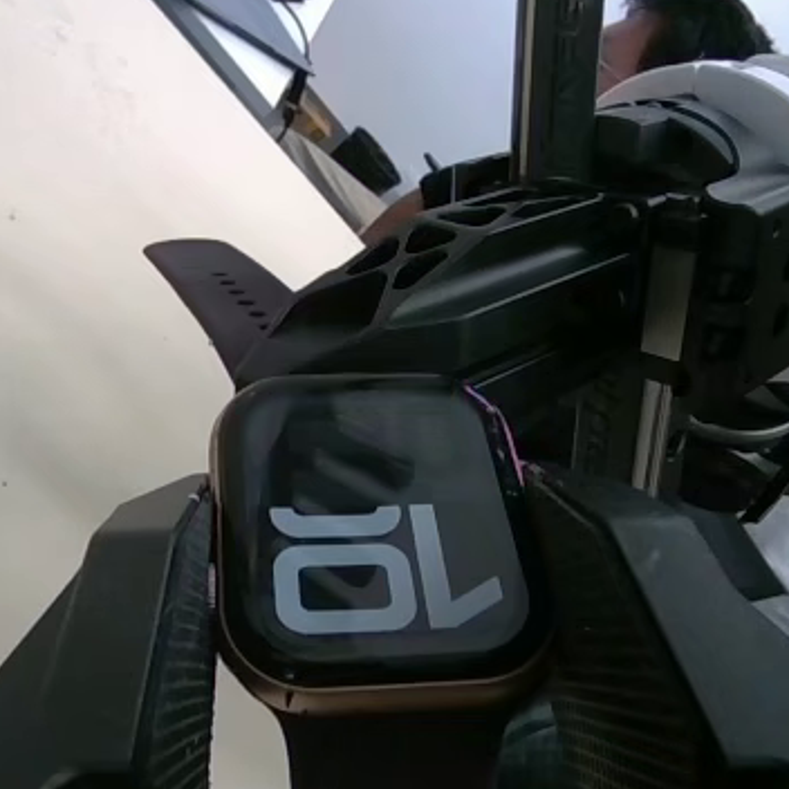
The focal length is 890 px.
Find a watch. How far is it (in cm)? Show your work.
Position in the image: (384, 606)
Opposite edges: (233, 670), (543, 657)
Size in pixels = sqrt((543 - 233)^2 + (670 - 657)^2) = 310 px
Real size: about 2.9 cm
Depth = focal length * real size / size in pixels = 890 * 2.9 / 310 = 8.3 cm
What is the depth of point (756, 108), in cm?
15.0
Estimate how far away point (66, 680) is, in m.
0.064
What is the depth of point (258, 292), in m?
0.149
